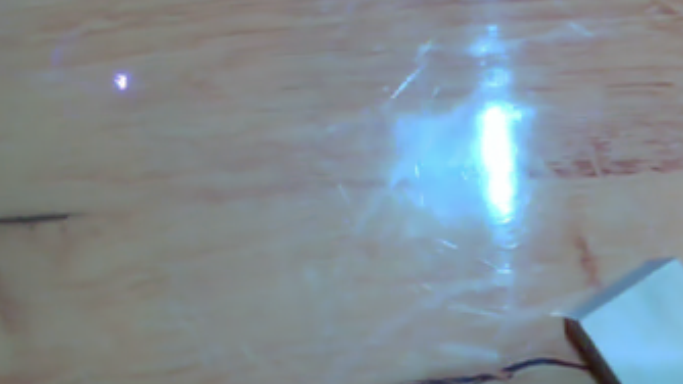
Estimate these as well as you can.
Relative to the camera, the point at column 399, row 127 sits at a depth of 27 cm.
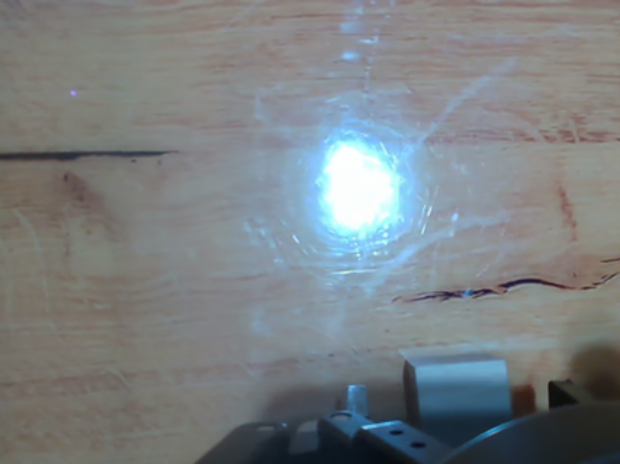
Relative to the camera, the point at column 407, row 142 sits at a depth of 25 cm.
